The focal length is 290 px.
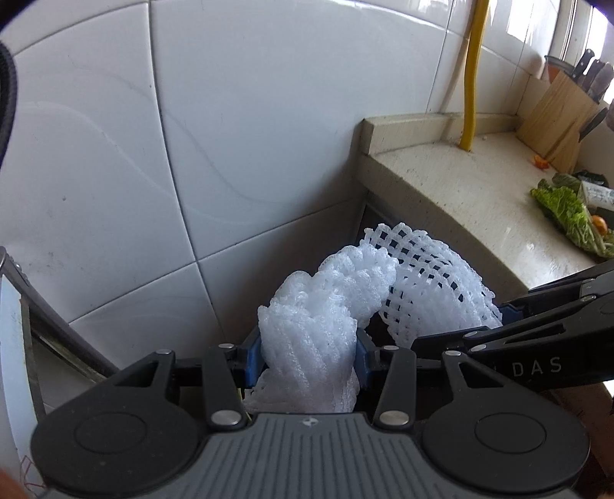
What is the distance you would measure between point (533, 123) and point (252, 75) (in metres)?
0.625

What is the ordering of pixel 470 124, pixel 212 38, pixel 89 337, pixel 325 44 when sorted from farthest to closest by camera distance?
pixel 470 124, pixel 89 337, pixel 325 44, pixel 212 38

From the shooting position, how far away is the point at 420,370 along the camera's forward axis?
3.44 inches

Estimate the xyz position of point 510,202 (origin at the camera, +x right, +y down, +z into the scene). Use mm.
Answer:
(247, -75, 284)

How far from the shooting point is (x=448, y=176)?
0.974ft

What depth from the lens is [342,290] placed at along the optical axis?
5.42 inches

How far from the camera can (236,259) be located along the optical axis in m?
0.316

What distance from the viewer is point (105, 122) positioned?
13.9 cm

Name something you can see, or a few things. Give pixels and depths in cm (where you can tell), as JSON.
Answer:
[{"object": "yellow pipe", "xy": [474, 77], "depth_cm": 29.1}, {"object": "crumpled foam net", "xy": [311, 330]}, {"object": "knife block", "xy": [556, 115]}]

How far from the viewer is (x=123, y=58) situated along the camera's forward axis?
116 millimetres

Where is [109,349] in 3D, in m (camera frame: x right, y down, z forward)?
(-0.241, 0.103, 0.270)

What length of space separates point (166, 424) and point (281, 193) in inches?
10.27

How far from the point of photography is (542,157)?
450 mm

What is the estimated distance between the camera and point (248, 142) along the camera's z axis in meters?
0.225

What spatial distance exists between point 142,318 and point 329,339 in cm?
25.8

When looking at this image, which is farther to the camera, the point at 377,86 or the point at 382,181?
the point at 382,181

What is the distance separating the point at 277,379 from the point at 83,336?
267 millimetres
